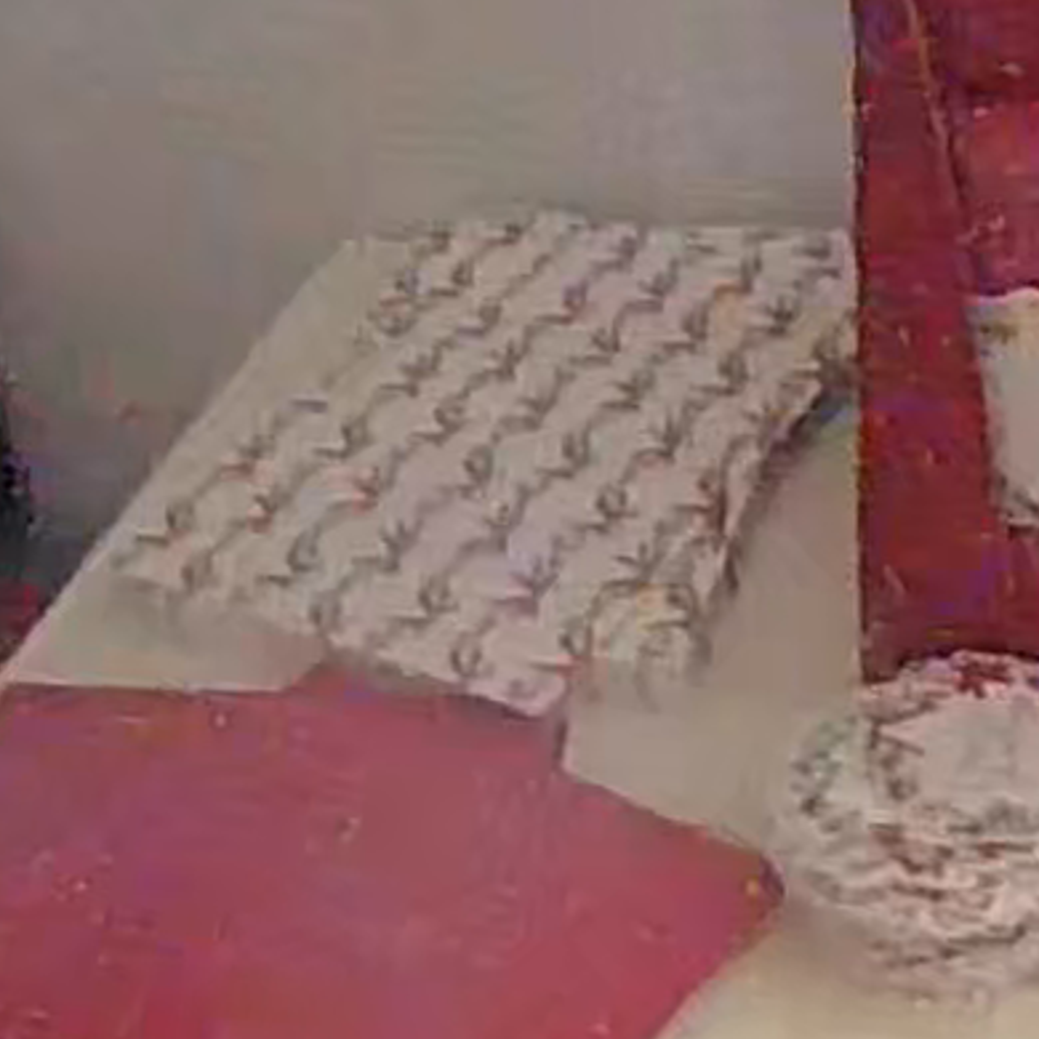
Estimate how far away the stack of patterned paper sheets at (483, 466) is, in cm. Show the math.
Edge pixels: (118, 568), (844, 239)
Actual size ~ 27.9 cm
Size in the image = sqrt((844 - 118)**2 + (568 - 239)**2) = 797 px
Focal length ~ 1980 px
Distance from the camera = focal length * actual size / size in the image = 1980 * 27.9 / 797 = 69.3 cm
